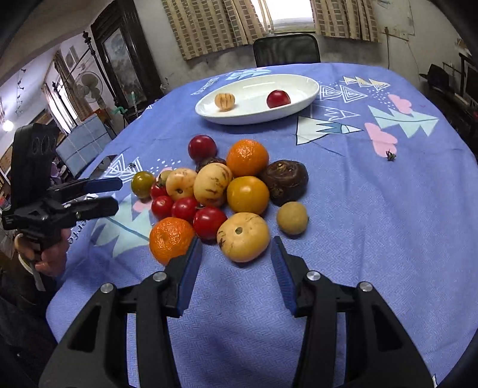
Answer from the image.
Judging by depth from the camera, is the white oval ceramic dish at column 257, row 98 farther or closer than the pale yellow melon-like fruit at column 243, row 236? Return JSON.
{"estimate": "farther"}
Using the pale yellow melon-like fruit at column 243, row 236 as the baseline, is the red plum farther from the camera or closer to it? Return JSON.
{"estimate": "farther"}
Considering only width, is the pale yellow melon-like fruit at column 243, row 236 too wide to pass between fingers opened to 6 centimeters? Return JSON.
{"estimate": false}
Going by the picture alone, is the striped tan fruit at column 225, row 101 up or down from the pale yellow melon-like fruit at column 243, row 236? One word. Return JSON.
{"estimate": "up"}
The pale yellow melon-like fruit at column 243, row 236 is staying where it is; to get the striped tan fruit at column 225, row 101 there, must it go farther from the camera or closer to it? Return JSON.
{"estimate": "closer"}
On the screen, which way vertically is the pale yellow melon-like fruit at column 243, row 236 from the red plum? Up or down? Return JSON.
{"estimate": "down"}
